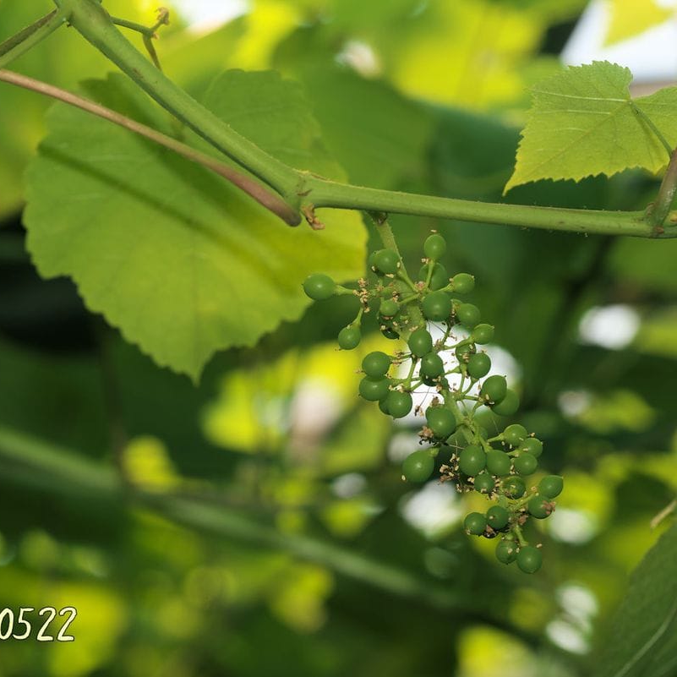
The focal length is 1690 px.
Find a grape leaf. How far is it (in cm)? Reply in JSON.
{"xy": [182, 223], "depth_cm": 42.7}
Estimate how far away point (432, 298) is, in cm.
33.8
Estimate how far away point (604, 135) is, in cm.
36.6
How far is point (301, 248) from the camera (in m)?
0.421
